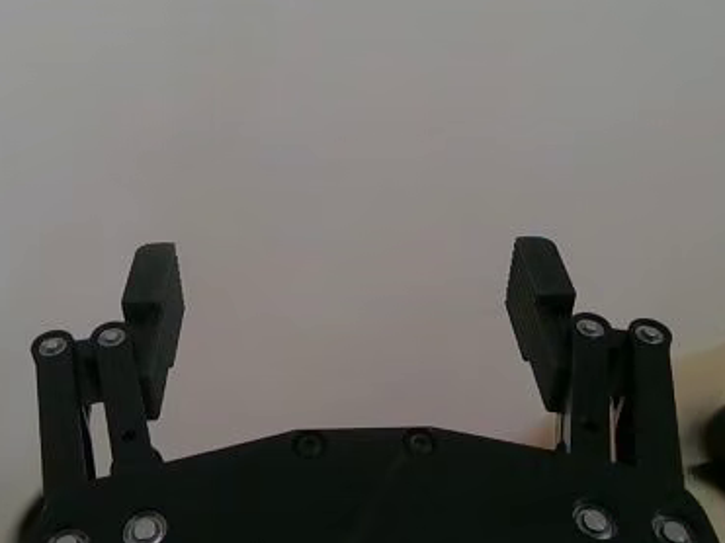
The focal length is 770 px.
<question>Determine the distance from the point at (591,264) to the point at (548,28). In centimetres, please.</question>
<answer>I'd say 16.3 cm.</answer>
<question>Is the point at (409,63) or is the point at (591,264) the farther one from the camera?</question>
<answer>The point at (591,264) is more distant.</answer>
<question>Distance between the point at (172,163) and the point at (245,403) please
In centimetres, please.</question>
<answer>I'd say 12.2 cm.</answer>
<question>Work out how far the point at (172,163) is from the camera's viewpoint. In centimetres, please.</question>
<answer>Looks like 32.7 cm.</answer>
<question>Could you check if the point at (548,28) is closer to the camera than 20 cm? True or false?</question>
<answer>False.</answer>
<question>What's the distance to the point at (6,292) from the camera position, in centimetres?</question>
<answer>30.4 cm from the camera.</answer>
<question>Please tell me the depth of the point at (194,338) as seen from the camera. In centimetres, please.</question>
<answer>Close to 35.2 cm.</answer>
